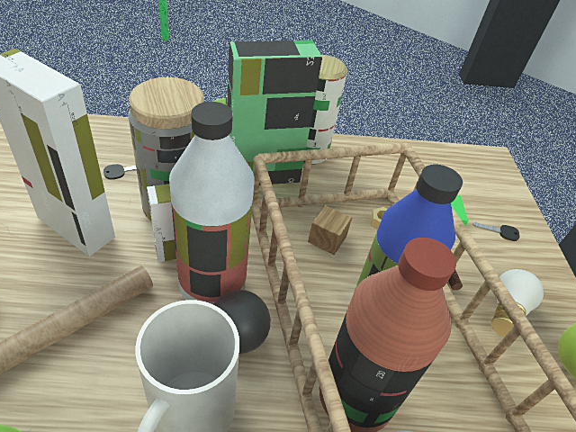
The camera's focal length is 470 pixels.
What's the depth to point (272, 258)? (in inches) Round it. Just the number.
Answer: 19
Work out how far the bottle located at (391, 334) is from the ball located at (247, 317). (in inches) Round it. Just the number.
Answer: 6
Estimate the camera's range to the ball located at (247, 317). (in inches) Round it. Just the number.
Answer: 16
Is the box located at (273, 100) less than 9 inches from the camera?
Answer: No.
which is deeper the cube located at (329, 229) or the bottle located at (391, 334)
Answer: cube
